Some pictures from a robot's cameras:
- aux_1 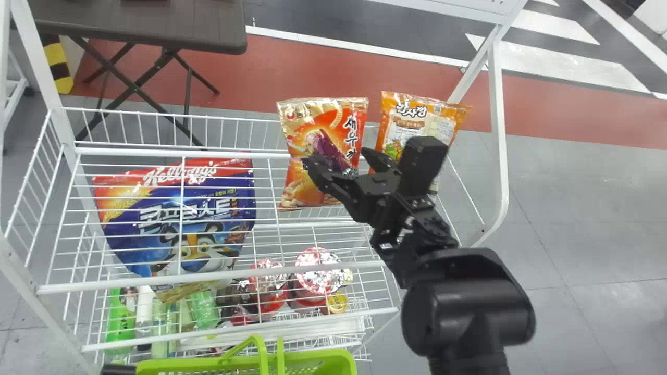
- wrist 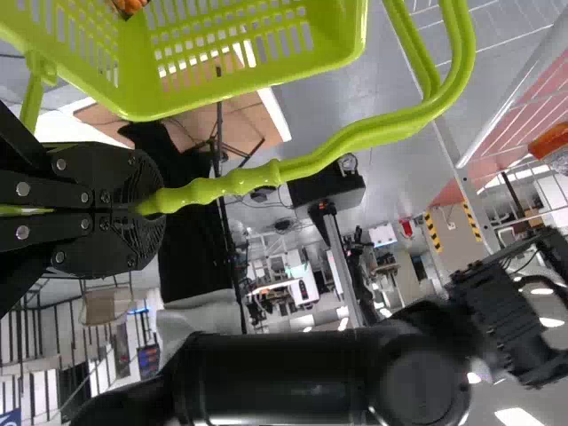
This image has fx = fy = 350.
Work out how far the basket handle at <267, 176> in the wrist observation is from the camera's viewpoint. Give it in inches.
Approximately 7.5 inches
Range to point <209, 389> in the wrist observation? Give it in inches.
Approximately 11.0 inches
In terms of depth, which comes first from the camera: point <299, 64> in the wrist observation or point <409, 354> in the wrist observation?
Point <409, 354> in the wrist observation
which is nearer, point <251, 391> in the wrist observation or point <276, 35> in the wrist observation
Point <251, 391> in the wrist observation
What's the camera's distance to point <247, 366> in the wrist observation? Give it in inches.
Approximately 11.1 inches
